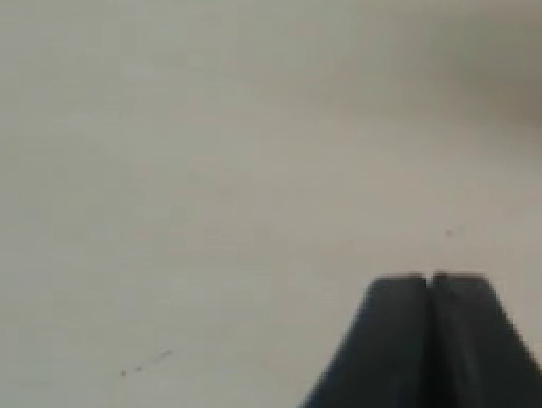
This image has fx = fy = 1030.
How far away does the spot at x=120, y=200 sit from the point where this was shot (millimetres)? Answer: around 399 millimetres
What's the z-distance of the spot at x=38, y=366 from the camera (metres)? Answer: around 0.344 metres
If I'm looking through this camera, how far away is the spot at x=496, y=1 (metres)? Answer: around 0.497 metres
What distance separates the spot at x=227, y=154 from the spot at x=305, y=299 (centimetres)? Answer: around 8.3 centimetres
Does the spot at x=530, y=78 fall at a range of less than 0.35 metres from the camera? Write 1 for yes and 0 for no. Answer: 0
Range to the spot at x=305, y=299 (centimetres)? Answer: around 35.7 centimetres
